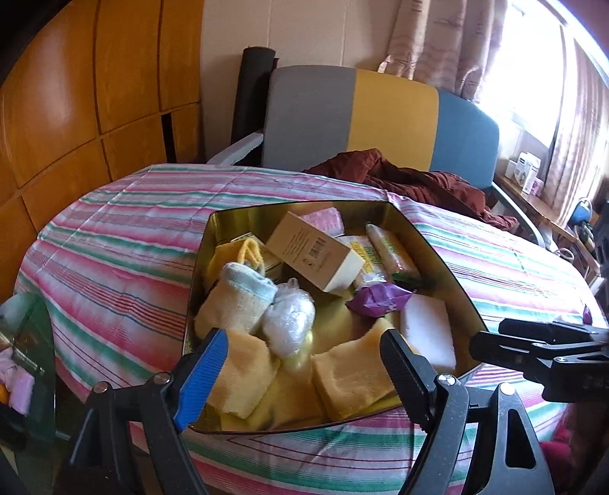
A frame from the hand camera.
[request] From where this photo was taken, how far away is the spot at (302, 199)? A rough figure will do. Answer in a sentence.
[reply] It's roughly 43 centimetres from the lens.
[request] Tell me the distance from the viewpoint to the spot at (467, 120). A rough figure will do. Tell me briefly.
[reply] Roughly 70 centimetres.
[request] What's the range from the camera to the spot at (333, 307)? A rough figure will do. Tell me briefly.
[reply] 26 centimetres, roughly.
